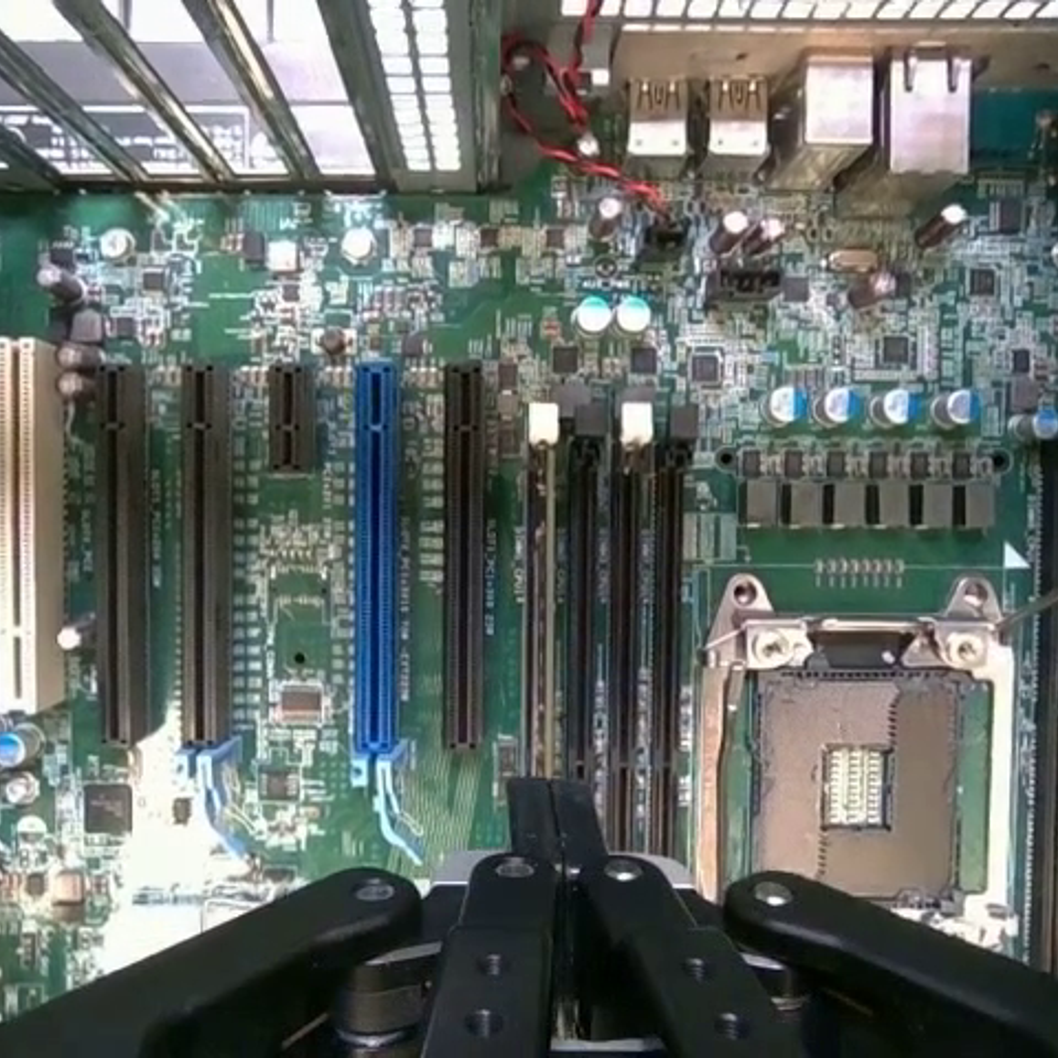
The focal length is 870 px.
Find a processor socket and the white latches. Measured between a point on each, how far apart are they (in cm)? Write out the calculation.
Processor socket: at (860, 772), depth ≈ 20.9 cm
White latches: at (543, 417), depth ≈ 19.0 cm
Gap in the image plane ≈ 11.4 cm
Depth gap = 20.9 - 19.0 = 1.9 cm
Total distance = √(gap in the image plane² + depth gap²) = √(11.4² + 1.9²) = 11.6 cm
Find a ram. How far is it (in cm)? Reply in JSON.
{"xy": [541, 618], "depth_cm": 20.9}
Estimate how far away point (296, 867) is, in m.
0.213
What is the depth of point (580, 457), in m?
0.200
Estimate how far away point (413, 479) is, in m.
0.210
